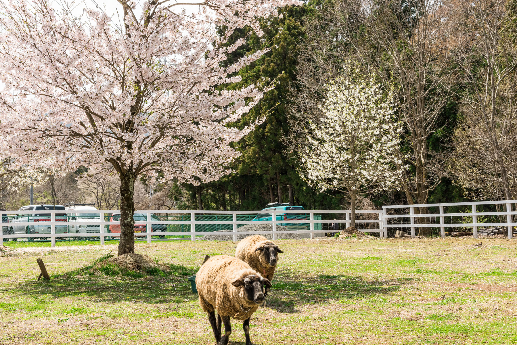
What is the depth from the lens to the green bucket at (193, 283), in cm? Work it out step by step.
Edges: (192, 275), (194, 293)
Physical size parallel to the image plane ≈ 30.5 cm
Apparent size = √((194 − 192)² + (293 − 275)²) = 18 px
Focal length ≈ 430 px
Distance from the camera = focal length × physical size ÷ apparent size = 430 × 30.5 ÷ 18 = 728.6 cm
